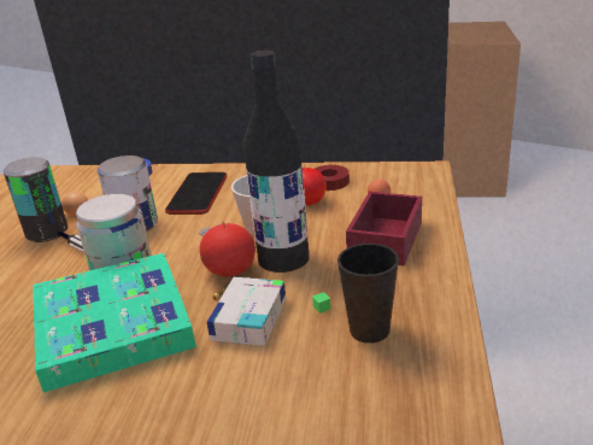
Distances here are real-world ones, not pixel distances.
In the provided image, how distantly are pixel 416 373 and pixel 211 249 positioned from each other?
1.080ft

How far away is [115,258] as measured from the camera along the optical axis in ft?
2.981

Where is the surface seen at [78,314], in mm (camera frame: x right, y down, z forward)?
(-268, 113, 803)

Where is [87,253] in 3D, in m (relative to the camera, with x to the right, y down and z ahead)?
(-0.294, 0.045, 0.919)

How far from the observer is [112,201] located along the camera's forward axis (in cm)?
93.0

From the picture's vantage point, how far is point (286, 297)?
2.803ft

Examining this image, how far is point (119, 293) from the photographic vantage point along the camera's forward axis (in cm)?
83.5

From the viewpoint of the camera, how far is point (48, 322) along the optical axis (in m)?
0.793

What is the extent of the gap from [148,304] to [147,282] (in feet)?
0.167

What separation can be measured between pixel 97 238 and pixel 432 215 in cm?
51.1

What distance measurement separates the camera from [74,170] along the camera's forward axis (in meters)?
1.293

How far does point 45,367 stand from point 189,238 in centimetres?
34.5

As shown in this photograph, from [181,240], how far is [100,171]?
0.524ft

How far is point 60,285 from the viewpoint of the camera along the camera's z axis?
2.837 ft

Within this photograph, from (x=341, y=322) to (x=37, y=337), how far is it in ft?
1.186

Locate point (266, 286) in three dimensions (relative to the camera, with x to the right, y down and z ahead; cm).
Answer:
(-3.8, 8.3, 82.7)

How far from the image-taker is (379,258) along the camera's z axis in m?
0.759

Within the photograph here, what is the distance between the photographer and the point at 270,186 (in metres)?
0.843
